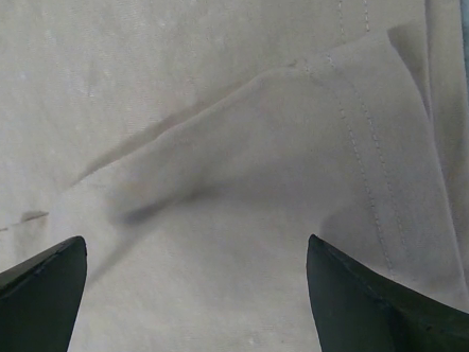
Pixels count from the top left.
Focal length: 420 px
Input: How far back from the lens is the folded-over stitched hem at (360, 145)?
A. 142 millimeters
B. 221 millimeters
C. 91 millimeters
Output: A
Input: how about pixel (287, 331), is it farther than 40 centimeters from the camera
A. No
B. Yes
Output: A
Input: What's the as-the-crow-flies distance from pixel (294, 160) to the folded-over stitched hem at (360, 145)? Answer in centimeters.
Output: 2.3 centimeters.
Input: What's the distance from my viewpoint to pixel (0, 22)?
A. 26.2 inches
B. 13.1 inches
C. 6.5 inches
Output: C
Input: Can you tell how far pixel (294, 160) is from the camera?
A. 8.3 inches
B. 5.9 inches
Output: B
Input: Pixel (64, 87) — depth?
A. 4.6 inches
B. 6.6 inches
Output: B
